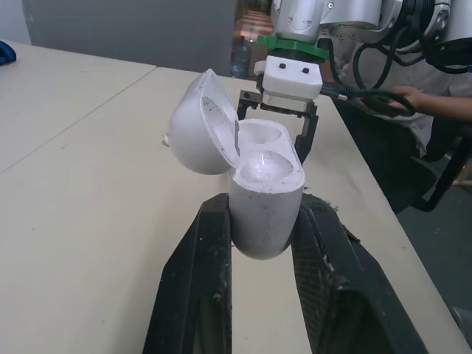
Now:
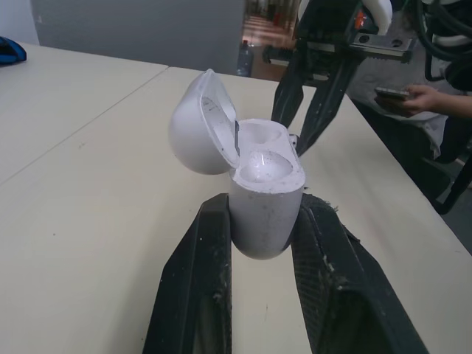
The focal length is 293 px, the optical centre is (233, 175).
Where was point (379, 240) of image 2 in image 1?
hidden
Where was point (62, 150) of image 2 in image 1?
[51, 151]
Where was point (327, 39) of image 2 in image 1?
moved
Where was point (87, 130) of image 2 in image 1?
[75, 131]
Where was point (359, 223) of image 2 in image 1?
hidden
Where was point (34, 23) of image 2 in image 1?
[24, 22]
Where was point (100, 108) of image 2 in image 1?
[89, 110]
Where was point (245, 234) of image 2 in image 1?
on the gripper
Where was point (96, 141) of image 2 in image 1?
[84, 142]
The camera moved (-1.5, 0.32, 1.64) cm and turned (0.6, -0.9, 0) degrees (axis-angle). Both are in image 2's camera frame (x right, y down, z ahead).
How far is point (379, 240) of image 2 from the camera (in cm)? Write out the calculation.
Same point in image 1: hidden, so can't triangulate
Estimated depth ~ 23.5 cm
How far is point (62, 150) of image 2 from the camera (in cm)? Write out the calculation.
Same point in image 1: (51, 151)
Lens distortion: small
Corrected for the turn = (51, 151) rotated by (-0.6, 0.9, 0) degrees = (57, 154)
Disparity in x = 57 - 62 = -5 px, too small to triangulate
Estimated depth ~ 30.0 cm
